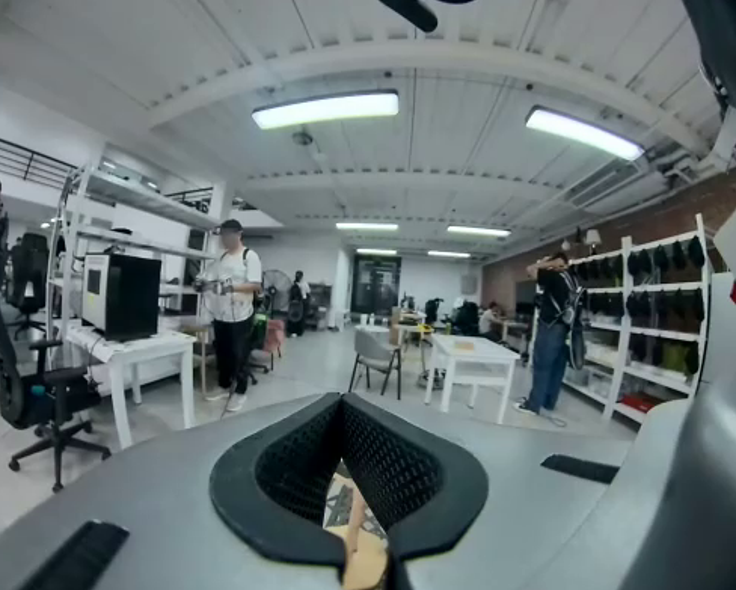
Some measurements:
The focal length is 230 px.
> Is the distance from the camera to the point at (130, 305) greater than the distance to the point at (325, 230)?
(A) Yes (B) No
B
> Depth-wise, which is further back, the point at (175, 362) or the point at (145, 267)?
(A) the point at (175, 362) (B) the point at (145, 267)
A
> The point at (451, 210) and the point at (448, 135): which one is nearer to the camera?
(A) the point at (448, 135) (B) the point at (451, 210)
A
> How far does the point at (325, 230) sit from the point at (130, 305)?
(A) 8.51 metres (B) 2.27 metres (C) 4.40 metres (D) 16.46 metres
C
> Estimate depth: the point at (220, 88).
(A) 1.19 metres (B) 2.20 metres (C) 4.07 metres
A
